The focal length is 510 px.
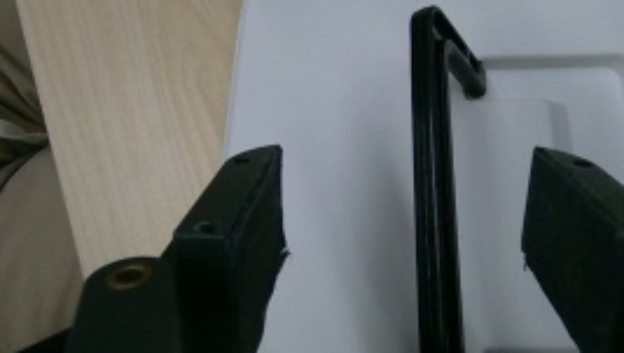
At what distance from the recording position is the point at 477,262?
166 mm

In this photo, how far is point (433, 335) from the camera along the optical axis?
0.117m

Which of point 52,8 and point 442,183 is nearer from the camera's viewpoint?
point 442,183

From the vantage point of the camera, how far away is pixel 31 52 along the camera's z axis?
0.804 ft

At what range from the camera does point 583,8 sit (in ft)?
0.586

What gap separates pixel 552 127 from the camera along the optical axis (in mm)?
174

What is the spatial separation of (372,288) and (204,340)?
0.100 metres

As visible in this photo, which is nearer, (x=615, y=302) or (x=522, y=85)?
(x=615, y=302)

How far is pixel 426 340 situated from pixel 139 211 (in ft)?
0.445

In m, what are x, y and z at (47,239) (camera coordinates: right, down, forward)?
(-0.154, 0.036, 0.313)

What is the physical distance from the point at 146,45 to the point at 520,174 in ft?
0.559

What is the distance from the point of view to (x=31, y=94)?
38.8 cm

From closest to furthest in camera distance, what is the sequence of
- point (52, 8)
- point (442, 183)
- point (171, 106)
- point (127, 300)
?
point (127, 300) < point (442, 183) < point (171, 106) < point (52, 8)

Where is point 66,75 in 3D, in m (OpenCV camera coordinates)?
(-0.111, -0.046, 0.237)

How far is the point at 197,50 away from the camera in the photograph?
22.8cm

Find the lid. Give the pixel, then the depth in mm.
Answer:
[328,75], 192 mm

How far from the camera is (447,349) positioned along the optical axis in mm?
116
